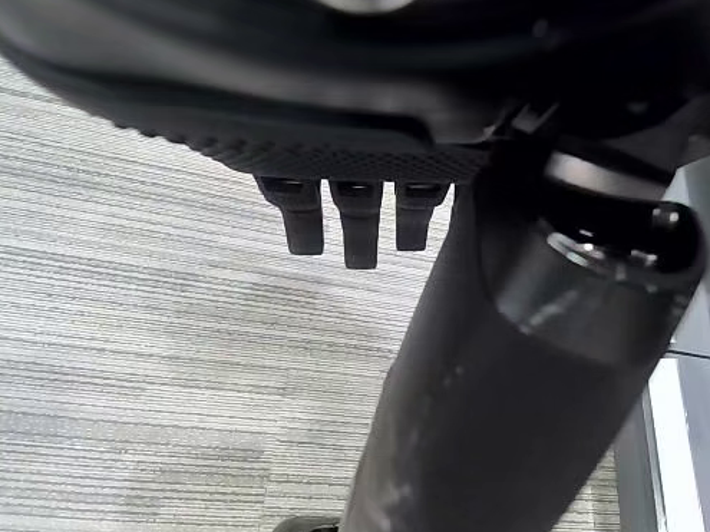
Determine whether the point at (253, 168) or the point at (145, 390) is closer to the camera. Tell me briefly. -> That's the point at (253, 168).
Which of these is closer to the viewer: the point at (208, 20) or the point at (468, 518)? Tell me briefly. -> Should be the point at (208, 20).
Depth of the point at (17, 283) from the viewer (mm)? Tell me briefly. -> Somewhere near 580 mm.
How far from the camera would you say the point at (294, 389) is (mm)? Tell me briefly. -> Looks like 584 mm.
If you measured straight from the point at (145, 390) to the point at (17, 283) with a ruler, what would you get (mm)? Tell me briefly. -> Best guess: 201 mm.
